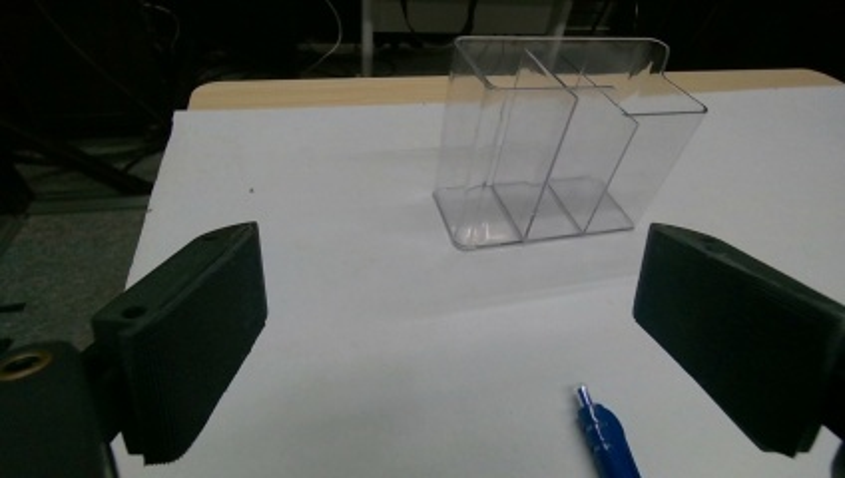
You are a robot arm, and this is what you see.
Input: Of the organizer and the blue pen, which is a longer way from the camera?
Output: The organizer.
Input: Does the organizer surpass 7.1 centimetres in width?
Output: Yes.
